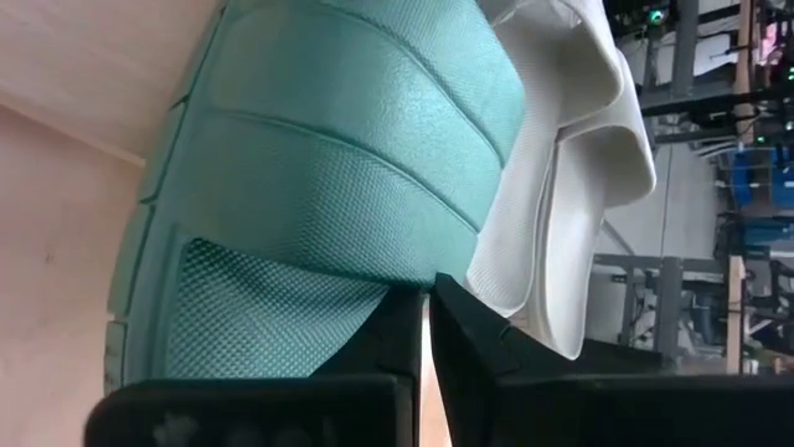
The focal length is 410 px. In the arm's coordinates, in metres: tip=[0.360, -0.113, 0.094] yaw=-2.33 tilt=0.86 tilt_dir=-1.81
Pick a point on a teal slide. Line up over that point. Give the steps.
Teal slide: pixel (329, 157)
Spot straight below the gripper: (250, 265)
Error right in the picture ≈ -0.028 m, ignoring height (the point only appears right of the landing spot because of the viewpoint)
Error up in the picture ≈ 0.033 m
Picture right, in the arm's axes = (cos(yaw), sin(yaw)) = (cos(-2.33), sin(-2.33)) = (-0.688, -0.725)
Picture up, in the arm's axes = (-sin(yaw), cos(yaw)) = (0.725, -0.688)
Move = error right · picture right + error up · picture up = -0.028 · (-0.688, -0.725) + 0.033 · (0.725, -0.688) = (0.043, -0.002) m
Goal = tip + move = (0.360, -0.113) + (0.043, -0.002) = (0.403, -0.115) m
Distance to move = √(0.043² + (-0.002)²) = 0.043 m
Already lined up (within 0.02 m)? 0.043 ≥ 0.02, so no
